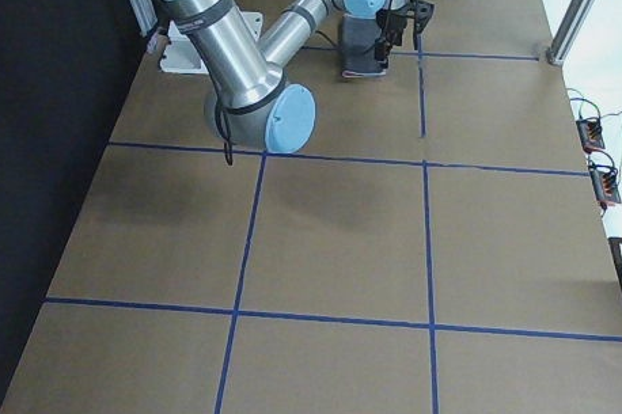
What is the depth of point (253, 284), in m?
1.061
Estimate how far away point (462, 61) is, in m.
1.451
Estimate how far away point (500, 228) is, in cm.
113.6
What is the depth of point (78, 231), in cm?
112.9
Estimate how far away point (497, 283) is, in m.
1.060
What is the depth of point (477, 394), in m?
0.936
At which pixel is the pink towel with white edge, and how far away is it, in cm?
(360, 35), 150.0 cm
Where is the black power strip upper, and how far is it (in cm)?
(590, 129), 137.8 cm
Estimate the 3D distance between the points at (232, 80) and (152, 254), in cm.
51.5
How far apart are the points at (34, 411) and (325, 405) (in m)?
0.531
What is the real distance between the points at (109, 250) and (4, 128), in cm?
32.3
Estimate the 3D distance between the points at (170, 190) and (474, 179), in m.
0.731
